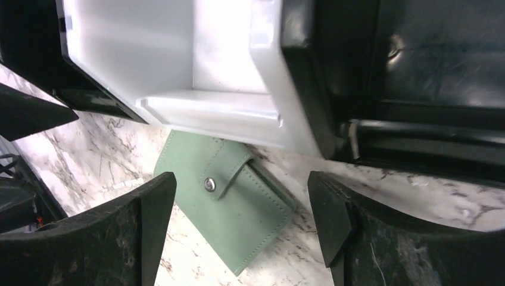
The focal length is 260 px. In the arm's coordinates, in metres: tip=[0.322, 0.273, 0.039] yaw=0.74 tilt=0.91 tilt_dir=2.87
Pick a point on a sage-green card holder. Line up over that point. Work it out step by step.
Sage-green card holder: at (232, 199)
Where the gripper would land: (252, 172)
Error right in the image ≈ -0.013 m
Error up in the image ≈ -0.019 m
Image right, in the arm's axes = (cos(yaw), sin(yaw)) = (cos(0.74), sin(0.74)) = (0.738, 0.674)
Image up, in the arm's axes = (-sin(yaw), cos(yaw)) = (-0.674, 0.738)
Move = error right · image right + error up · image up = -0.013 · (0.738, 0.674) + (-0.019) · (-0.674, 0.738) = (0.003, -0.023) m
Goal = tip + move = (0.322, 0.273) + (0.003, -0.023) = (0.325, 0.250) m
Length of the move = √(0.003² + (-0.023)²) = 0.023 m
Already lined up (within 0.02 m)? 0.023 ≥ 0.02, so no
